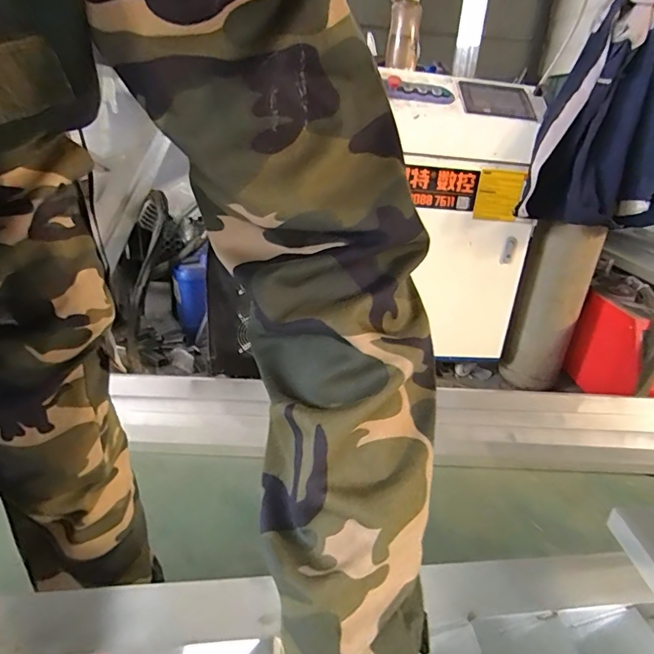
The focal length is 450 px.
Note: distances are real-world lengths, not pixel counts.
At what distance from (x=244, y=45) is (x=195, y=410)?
1119mm

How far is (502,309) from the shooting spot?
4.583 feet

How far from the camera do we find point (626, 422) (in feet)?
4.090

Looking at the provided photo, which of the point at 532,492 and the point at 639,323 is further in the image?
the point at 639,323

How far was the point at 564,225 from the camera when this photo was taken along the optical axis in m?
1.273

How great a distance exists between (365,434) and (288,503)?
2.76 inches

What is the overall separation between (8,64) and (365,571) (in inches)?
10.87

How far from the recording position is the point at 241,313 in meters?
1.316

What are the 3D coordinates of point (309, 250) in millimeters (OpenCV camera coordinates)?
(-9, -45, 264)

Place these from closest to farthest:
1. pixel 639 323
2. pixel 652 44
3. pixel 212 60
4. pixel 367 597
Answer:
pixel 212 60 < pixel 367 597 < pixel 652 44 < pixel 639 323

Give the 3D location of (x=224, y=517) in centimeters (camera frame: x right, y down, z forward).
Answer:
(-22.7, 42.8, 103.2)

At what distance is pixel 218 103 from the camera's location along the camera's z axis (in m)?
0.200

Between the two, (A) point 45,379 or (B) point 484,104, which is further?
(B) point 484,104

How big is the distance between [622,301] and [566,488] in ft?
2.549

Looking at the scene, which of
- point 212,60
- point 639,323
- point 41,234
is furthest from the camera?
point 639,323

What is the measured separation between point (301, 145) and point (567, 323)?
1485 mm

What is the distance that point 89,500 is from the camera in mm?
536

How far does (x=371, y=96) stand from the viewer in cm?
23.5

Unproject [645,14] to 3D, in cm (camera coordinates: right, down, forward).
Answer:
(74.5, -73.1, 97.4)

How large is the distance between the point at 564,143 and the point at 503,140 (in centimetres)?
16.0

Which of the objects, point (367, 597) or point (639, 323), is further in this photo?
point (639, 323)

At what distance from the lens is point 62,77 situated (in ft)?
0.684

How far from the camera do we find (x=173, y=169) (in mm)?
1975
